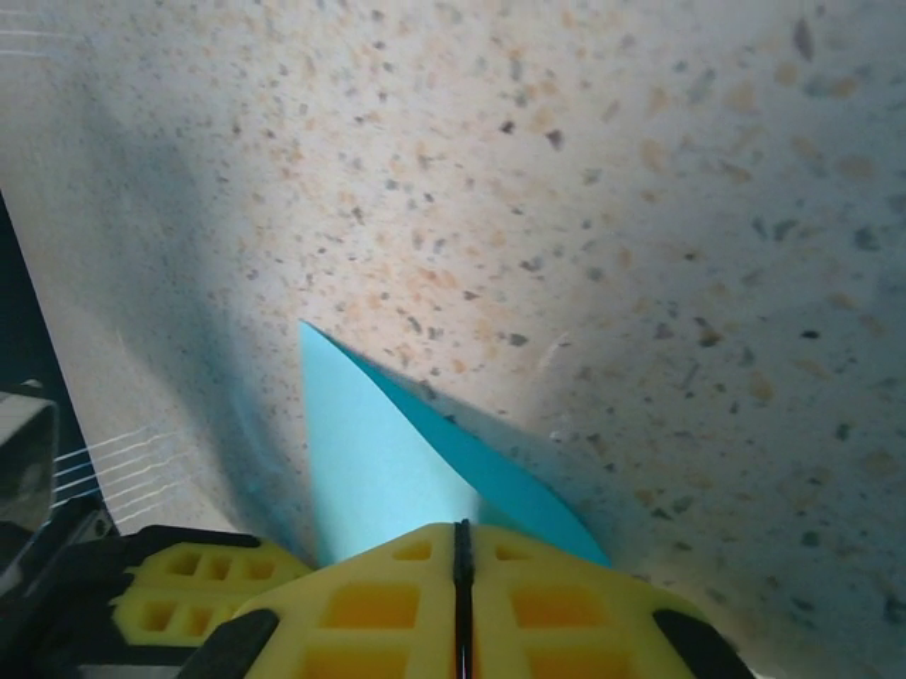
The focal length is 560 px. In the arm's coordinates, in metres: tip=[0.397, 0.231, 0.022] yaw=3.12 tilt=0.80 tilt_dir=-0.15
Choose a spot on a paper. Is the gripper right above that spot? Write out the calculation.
Paper: at (394, 467)
Going straight down, the gripper lands at: (516, 513)
Gap right in the image ≈ -0.034 m
Gap up in the image ≈ -0.005 m (as if seen from straight overhead; perspective puts the point's pixel above the landing spot)
Image right, in the arm's axes = (cos(yaw), sin(yaw)) = (cos(3.12), sin(3.12)) = (-1.000, 0.022)
Image up, in the arm's axes = (-sin(yaw), cos(yaw)) = (-0.022, -1.000)
Move = gap right × image right + gap up × image up = -0.034 × (-1.000, 0.022) + (-0.005) × (-0.022, -1.000) = (0.034, 0.004) m
Goal = tip + move = (0.397, 0.231) + (0.034, 0.004) = (0.431, 0.235) m
Length of the move = √(0.034² + 0.004²) = 0.034 m
Lined up (within 0.02 m)? 0.034 ≥ 0.02, so no
